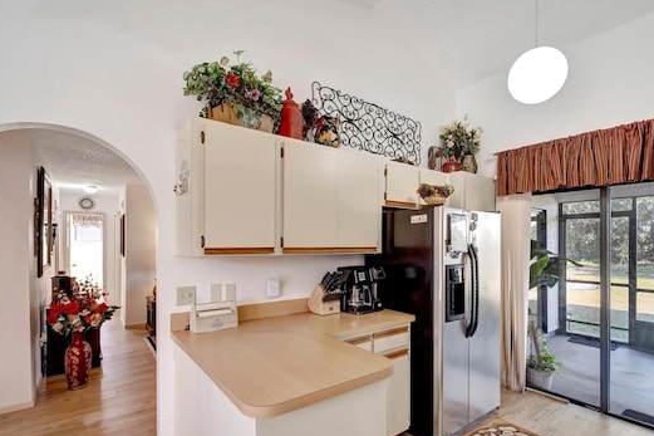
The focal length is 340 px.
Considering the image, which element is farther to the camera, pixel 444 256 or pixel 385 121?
pixel 385 121

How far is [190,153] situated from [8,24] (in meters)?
1.05

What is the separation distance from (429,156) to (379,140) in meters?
0.71

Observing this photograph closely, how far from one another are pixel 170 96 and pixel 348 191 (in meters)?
1.32

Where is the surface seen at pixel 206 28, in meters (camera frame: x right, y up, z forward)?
(-0.81, 1.27, 2.37)

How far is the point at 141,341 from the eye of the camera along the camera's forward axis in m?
4.91

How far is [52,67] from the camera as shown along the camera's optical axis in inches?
73.1

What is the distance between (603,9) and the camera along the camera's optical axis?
271 cm

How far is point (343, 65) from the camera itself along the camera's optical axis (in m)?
3.02

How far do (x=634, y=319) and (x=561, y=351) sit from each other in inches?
27.2

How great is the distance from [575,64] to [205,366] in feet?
12.3

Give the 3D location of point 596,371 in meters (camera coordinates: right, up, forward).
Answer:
(2.48, -1.41, 2.98)

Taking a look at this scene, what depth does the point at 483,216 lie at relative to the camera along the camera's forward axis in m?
2.70

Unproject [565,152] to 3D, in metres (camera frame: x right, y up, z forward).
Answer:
(2.09, 0.56, 2.95)

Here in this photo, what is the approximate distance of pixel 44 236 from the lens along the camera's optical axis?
12.7ft

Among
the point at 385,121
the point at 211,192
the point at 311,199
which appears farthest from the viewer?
the point at 385,121

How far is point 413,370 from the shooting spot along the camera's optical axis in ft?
8.12

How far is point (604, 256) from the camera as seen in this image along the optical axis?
286 centimetres

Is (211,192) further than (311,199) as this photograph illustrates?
No

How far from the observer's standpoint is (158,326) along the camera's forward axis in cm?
208

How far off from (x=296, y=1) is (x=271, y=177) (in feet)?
5.23

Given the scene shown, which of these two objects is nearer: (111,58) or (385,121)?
(111,58)

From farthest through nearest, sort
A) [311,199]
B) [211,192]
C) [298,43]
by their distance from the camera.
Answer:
[298,43]
[311,199]
[211,192]
